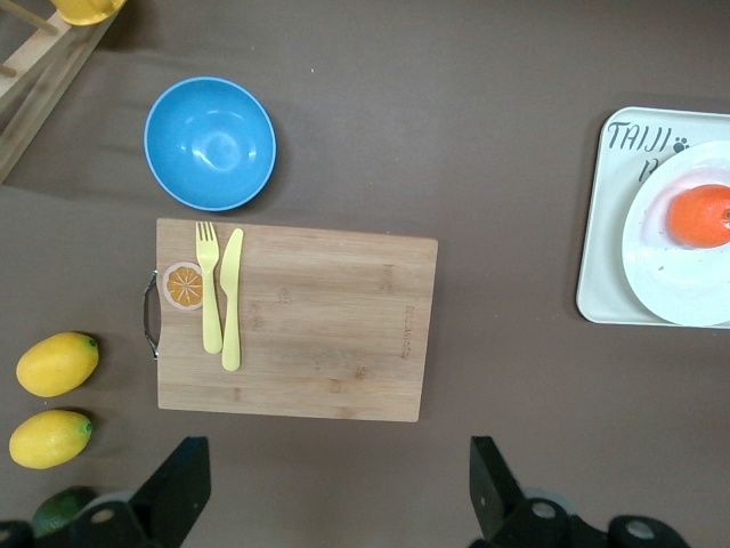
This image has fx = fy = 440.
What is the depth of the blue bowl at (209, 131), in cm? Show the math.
Actual size ~ 13.5 cm
Opposite edges: (164, 188), (255, 98)
Size in the image = sqrt((255 - 164)**2 + (188 - 98)**2) = 128 px
Depth = focal length * actual size / size in the image = 440 * 13.5 / 128 = 46.4 cm
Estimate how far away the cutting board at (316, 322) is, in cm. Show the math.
Actual size ~ 32.4 cm
Opposite edges: (161, 313), (427, 330)
Size in the image = sqrt((427 - 161)**2 + (330 - 313)**2) = 267 px
Depth = focal length * actual size / size in the image = 440 * 32.4 / 267 = 53.4 cm
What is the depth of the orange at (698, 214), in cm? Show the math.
Actual size ~ 7.2 cm
Opposite edges: (698, 186), (698, 247)
Size in the image = 247 - 186 = 61 px
Depth = focal length * actual size / size in the image = 440 * 7.2 / 61 = 51.9 cm
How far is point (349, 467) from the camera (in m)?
0.593
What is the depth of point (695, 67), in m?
0.525
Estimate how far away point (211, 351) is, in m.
0.536
